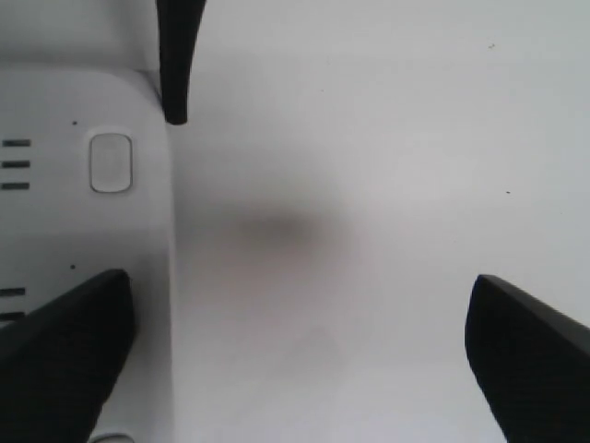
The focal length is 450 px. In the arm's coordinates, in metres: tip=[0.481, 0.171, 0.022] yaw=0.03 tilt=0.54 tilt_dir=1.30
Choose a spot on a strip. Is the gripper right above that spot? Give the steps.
Strip: pixel (56, 112)
Spot straight below the gripper: (274, 315)
Offset right in the image ~ -0.069 m
Offset up in the image ~ 0.059 m
Image right, in the arm's axes = (cos(yaw), sin(yaw)) = (cos(0.03), sin(0.03)) = (1.000, 0.030)
Image up, in the arm's axes = (-sin(yaw), cos(yaw)) = (-0.030, 1.000)
Move = offset right * image right + offset up * image up = -0.069 * (1.000, 0.030) + 0.059 * (-0.030, 1.000) = (-0.071, 0.057) m
Target = tip + move = (0.481, 0.171) + (-0.071, 0.057) = (0.410, 0.228) m
Distance to move = sqrt((-0.071)**2 + 0.057**2) = 0.091 m
Lined up (within 0.02 m)? 0.091 >= 0.02, so no
